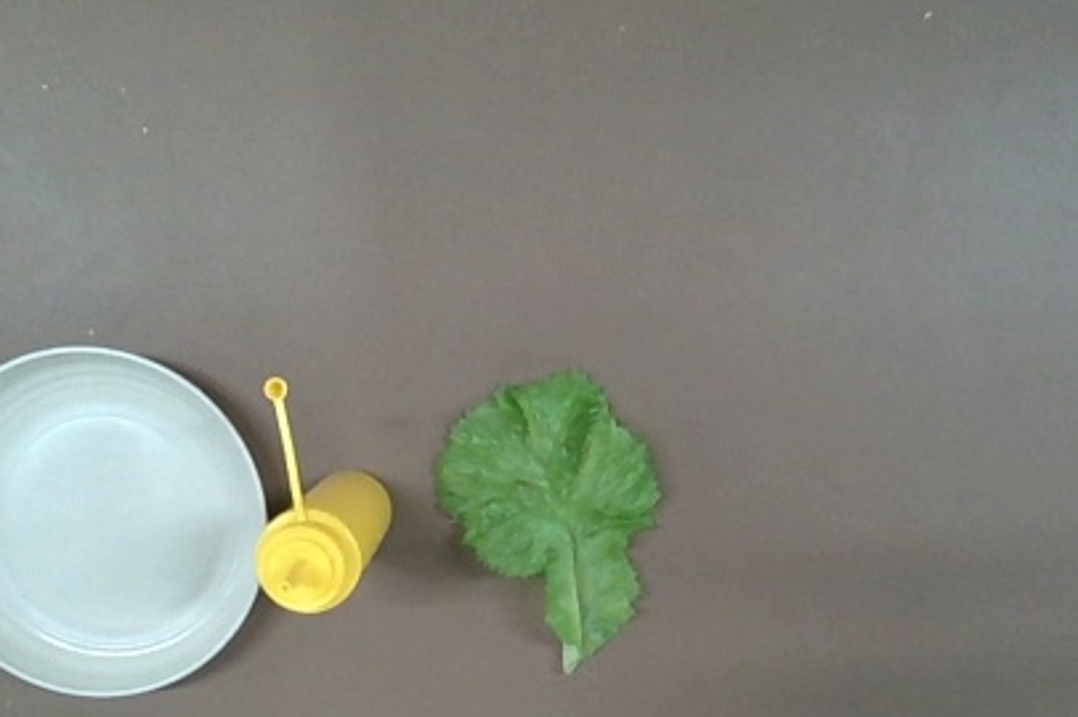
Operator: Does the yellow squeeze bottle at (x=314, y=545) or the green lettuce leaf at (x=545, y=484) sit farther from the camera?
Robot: green lettuce leaf
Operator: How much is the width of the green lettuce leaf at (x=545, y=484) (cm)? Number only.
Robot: 11.0
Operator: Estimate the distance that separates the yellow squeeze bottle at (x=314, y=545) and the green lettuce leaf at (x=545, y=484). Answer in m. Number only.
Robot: 0.170
